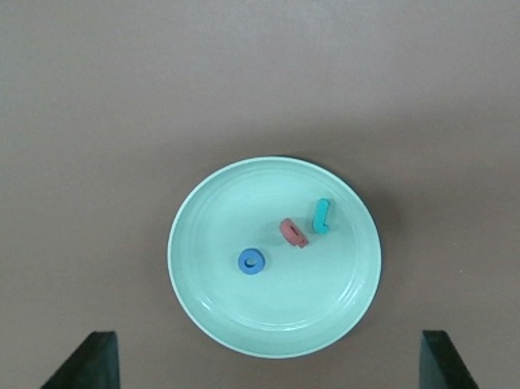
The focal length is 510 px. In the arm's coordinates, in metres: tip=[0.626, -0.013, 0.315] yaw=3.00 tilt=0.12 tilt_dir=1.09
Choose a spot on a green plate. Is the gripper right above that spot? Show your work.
Green plate: at (228, 316)
Going straight down, the gripper lands at: (306, 145)
Error right in the picture ≈ -0.078 m
Error up in the picture ≈ -0.167 m
Picture right, in the arm's axes = (cos(yaw), sin(yaw)) = (cos(3.00), sin(3.00)) = (-0.990, 0.141)
Picture up, in the arm's axes = (-sin(yaw), cos(yaw)) = (-0.141, -0.990)
Move = error right × picture right + error up × picture up = -0.078 × (-0.990, 0.141) + (-0.167) × (-0.141, -0.990) = (0.101, 0.154) m
Goal = tip + move = (0.626, -0.013) + (0.101, 0.154) = (0.727, 0.141) m
Distance to move = √(0.101² + 0.154²) = 0.184 m
Lined up (within 0.02 m)? 0.184 ≥ 0.02, so no
